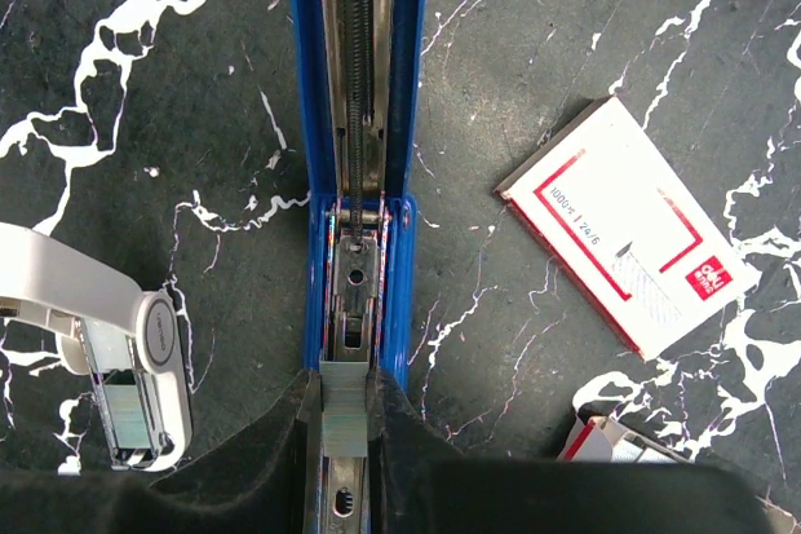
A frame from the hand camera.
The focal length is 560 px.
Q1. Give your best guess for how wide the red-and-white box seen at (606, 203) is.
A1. approximately 37 mm

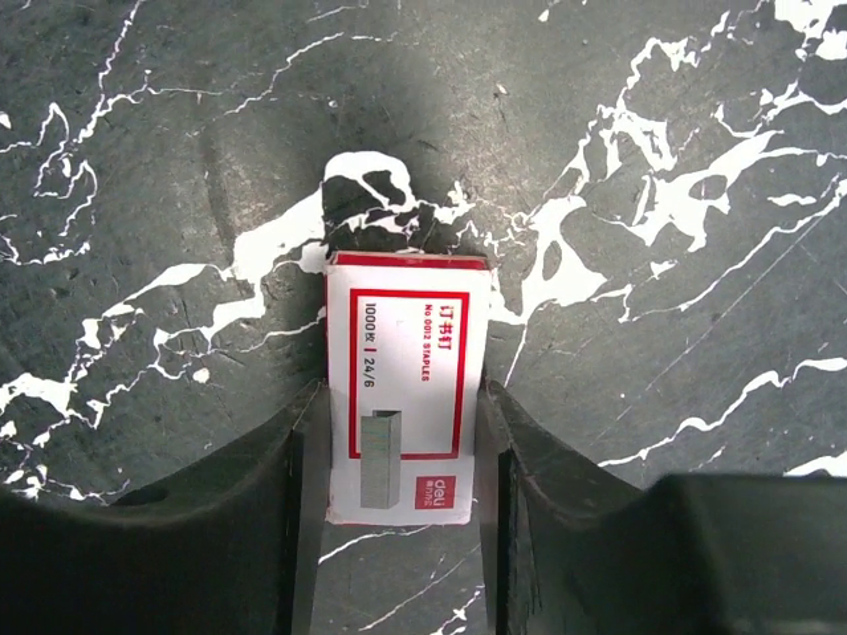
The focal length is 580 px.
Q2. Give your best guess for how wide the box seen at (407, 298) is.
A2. approximately 35 mm

